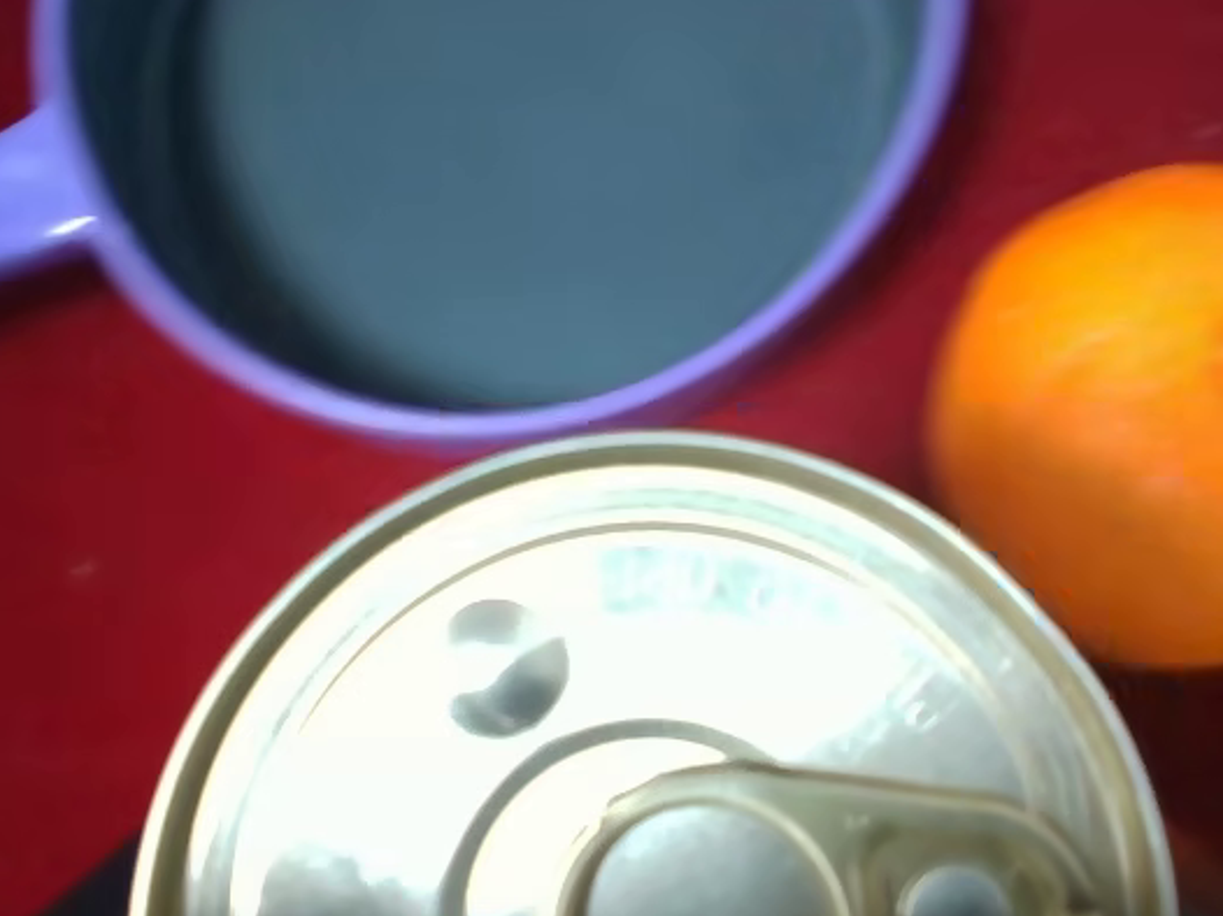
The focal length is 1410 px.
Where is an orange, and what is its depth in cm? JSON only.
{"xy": [1133, 403], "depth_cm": 19.2}
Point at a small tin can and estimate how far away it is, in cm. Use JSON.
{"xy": [652, 752], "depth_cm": 9.6}
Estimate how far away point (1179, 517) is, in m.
0.19
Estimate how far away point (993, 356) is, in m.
0.20
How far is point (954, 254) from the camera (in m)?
0.25
